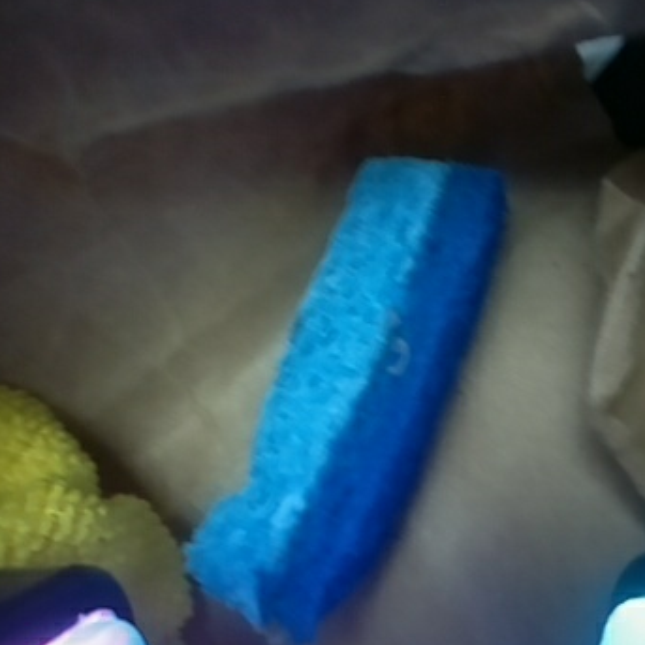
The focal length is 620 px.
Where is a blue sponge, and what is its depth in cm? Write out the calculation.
Pixel: (382, 326)
Edges: (255, 623), (462, 166)
Size in the image = √((462 − 255)² + (623 − 166)²) = 502 px
True size ≈ 6.5 cm
Depth = focal length × true size / size in the image = 620 × 6.5 / 502 = 8.0 cm
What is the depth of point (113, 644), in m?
0.068
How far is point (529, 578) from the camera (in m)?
0.096
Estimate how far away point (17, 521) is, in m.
0.075
